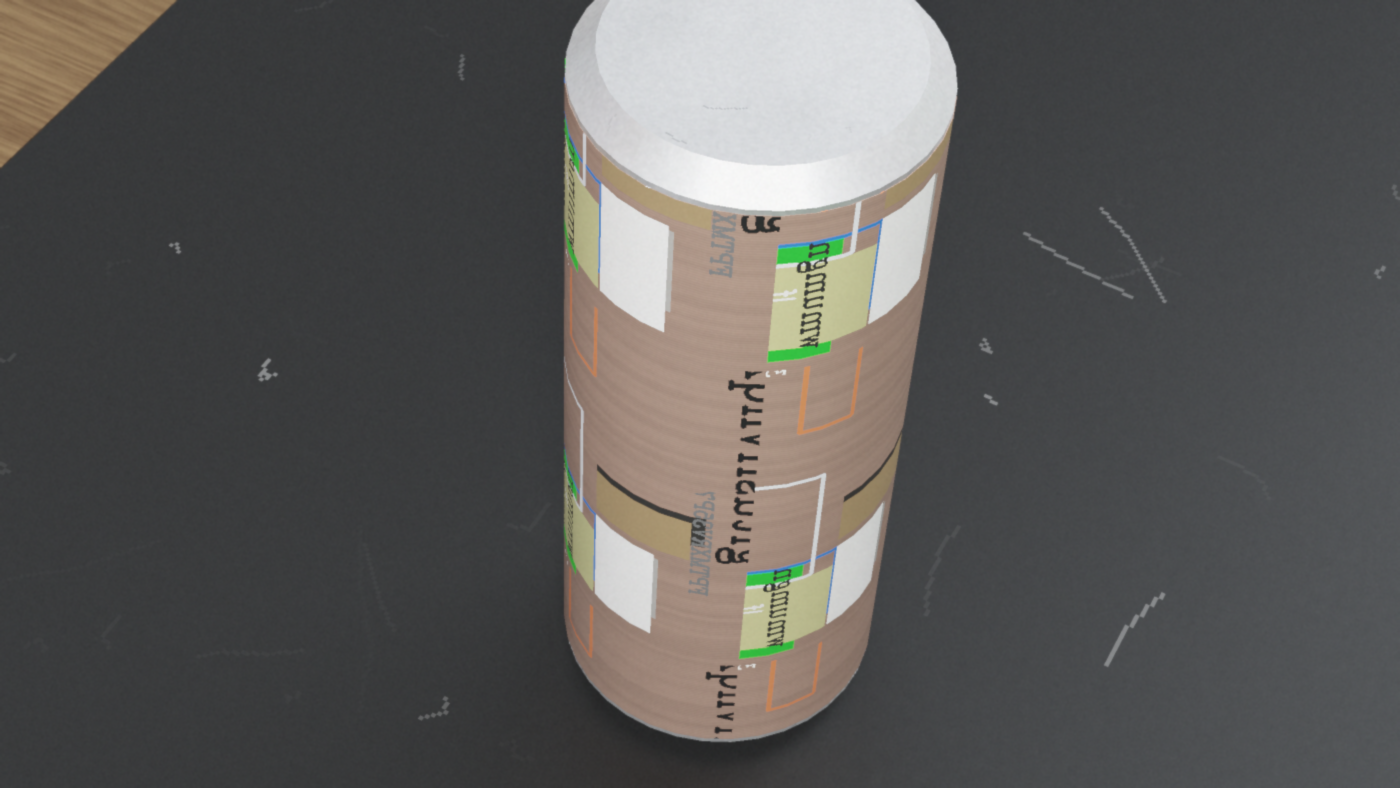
The 3D distance between the spot at pixel (58, 524) and the can at pixel (740, 342) comes to sixteen centimetres.
From the camera's viewpoint, the closer of the can at pixel (740, 342) and the spot at pixel (763, 722) is the can at pixel (740, 342).
Between the spot at pixel (619, 321) and the spot at pixel (1321, 739), the distance is sixteen centimetres.
The camera is separated from the spot at pixel (58, 524) by forty-four centimetres.
